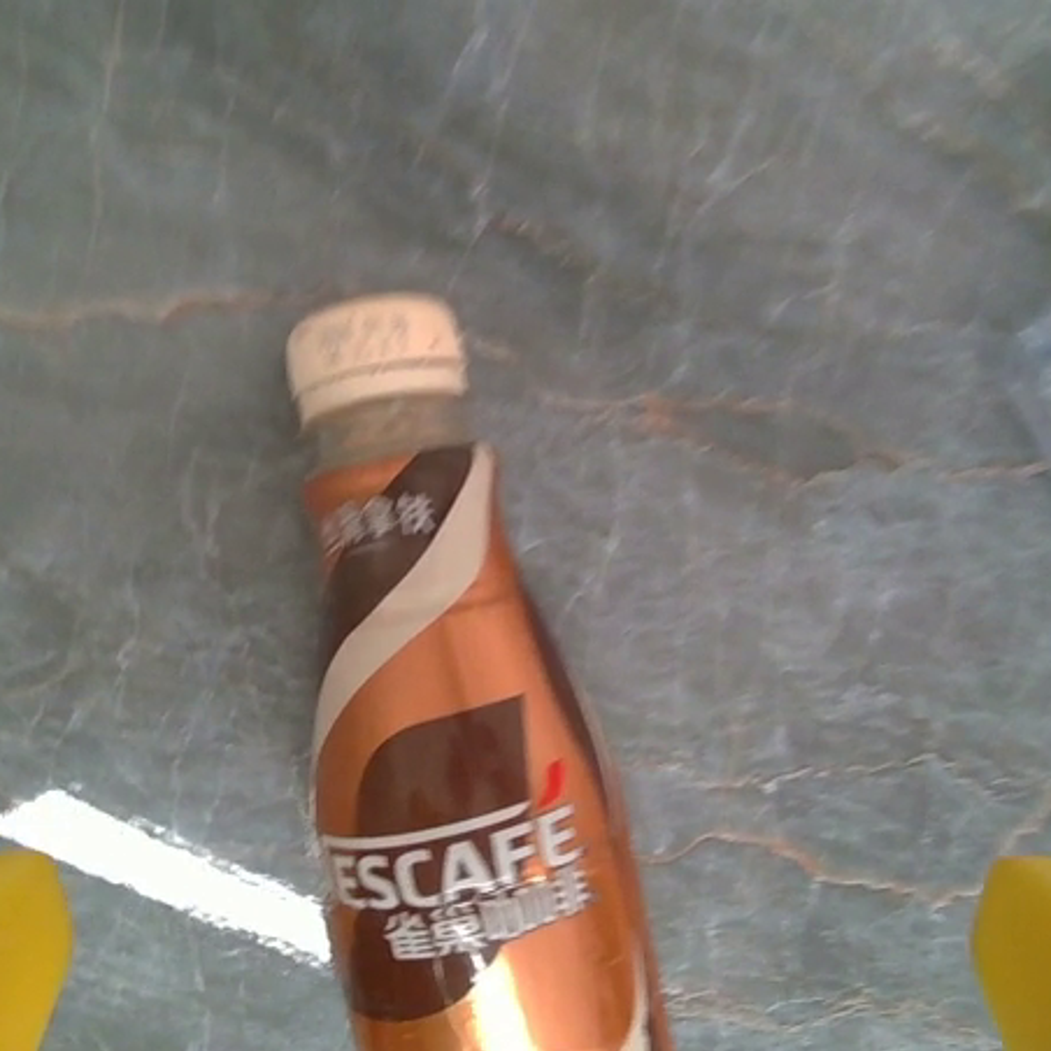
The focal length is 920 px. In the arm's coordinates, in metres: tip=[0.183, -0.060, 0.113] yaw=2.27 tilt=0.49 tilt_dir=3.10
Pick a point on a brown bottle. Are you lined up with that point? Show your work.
Brown bottle: pixel (461, 770)
Spot straight below the gripper: (398, 738)
Gap right in the image: about 0.009 m
Gap up in the image: about -0.005 m
Image right, in the arm's axes = (cos(yaw), sin(yaw)) = (cos(2.27), sin(2.27)) = (-0.644, 0.765)
Image up, in the arm's axes = (-sin(yaw), cos(yaw)) = (-0.765, -0.644)
Move = gap right * image right + gap up * image up = 0.009 * (-0.644, 0.765) + (-0.005) * (-0.765, -0.644) = (-0.002, 0.010) m
Goal = tip + move = (0.183, -0.060) + (-0.002, 0.010) = (0.181, -0.050) m
Length of the move = sqrt((-0.002)^2 + 0.010^2) = 0.010 m
Lined up (within 0.02 m)? 0.010 < 0.02, so yes
